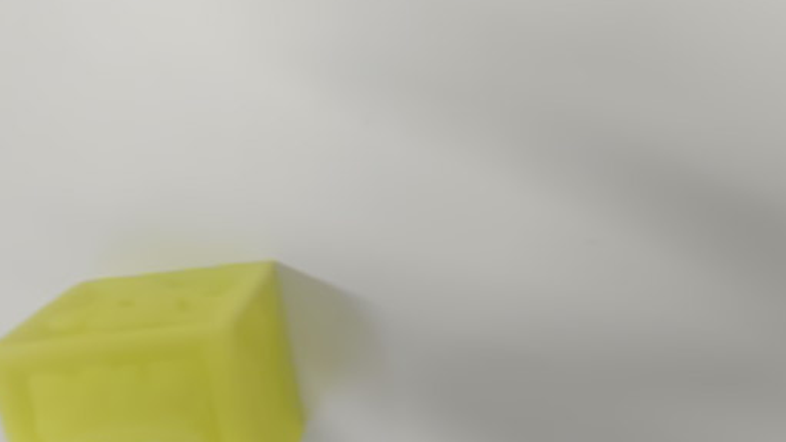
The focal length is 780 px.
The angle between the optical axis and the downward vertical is 12 deg.
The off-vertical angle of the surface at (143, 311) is 2 deg.
